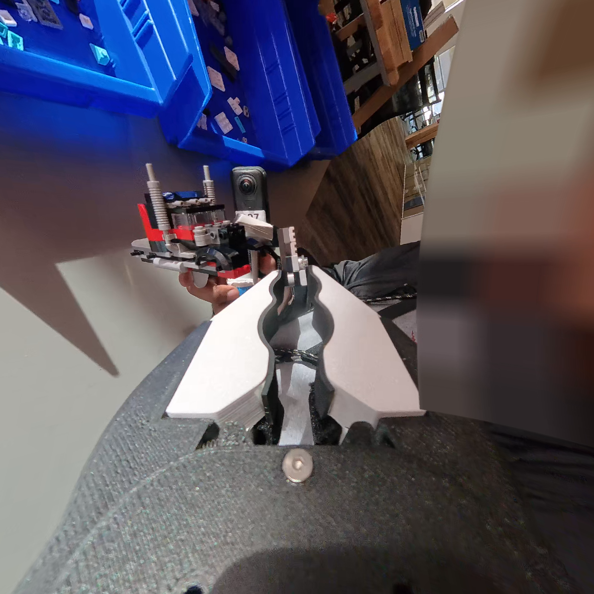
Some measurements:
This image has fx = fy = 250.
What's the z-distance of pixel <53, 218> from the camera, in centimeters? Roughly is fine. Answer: Approximately 21 centimeters
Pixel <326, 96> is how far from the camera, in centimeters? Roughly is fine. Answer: Approximately 58 centimeters
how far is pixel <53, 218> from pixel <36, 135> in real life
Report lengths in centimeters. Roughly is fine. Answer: Approximately 7 centimeters
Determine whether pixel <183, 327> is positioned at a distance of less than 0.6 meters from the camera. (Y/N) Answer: Y
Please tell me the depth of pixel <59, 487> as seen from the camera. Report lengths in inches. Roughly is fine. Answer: Approximately 7 inches
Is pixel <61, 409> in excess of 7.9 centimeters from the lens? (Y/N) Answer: Y
